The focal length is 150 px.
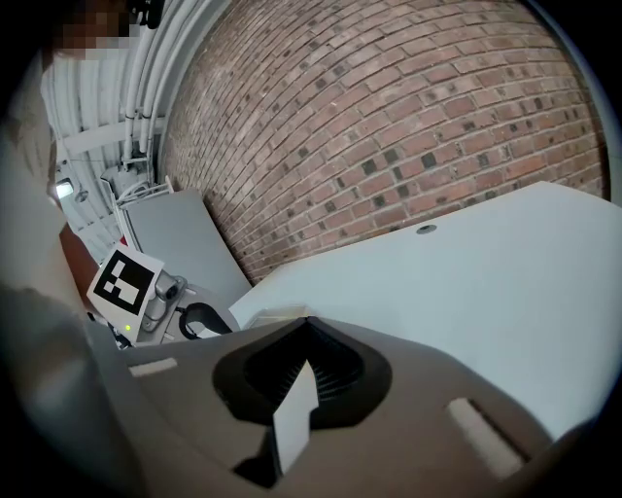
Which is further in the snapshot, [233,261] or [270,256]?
[233,261]

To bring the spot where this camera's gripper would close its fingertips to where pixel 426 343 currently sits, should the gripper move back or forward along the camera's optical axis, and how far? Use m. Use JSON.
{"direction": "forward", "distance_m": 0.020}

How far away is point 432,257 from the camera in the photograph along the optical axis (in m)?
0.25

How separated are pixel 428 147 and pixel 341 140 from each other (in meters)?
0.28

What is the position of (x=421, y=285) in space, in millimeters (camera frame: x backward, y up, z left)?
(-209, -65, -187)

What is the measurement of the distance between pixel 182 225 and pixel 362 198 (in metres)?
1.02

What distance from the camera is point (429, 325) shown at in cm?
14.4

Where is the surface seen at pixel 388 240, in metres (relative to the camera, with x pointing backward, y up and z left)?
(-0.424, 0.020, -0.241)

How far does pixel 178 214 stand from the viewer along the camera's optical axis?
0.74 metres

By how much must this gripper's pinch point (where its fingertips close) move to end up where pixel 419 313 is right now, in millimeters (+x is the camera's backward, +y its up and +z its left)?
(-62, -41, -160)

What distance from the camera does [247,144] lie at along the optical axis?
598 millimetres

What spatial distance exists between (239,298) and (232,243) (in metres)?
0.41

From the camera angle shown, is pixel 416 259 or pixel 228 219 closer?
pixel 416 259

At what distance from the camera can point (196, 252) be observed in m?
0.78

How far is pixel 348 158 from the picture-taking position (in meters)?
0.44

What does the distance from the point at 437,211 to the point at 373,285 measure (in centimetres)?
35.2

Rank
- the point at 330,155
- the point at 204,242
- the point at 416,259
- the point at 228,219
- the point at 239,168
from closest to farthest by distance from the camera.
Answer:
1. the point at 416,259
2. the point at 330,155
3. the point at 239,168
4. the point at 204,242
5. the point at 228,219

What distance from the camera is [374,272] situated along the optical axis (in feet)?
1.05

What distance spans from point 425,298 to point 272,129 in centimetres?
73.8

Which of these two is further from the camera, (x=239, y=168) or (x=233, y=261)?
(x=233, y=261)

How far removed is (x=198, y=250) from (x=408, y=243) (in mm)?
1064

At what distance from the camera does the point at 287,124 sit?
18.70 inches

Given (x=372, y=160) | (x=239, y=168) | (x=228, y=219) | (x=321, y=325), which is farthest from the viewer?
(x=228, y=219)

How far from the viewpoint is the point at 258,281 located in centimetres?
108.4

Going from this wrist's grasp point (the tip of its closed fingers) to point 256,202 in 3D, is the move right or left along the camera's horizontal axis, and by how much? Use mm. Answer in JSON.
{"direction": "left", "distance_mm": 282}

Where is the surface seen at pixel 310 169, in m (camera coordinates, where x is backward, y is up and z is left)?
(-0.525, 0.297, 0.000)

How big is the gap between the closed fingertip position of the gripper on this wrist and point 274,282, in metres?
0.55
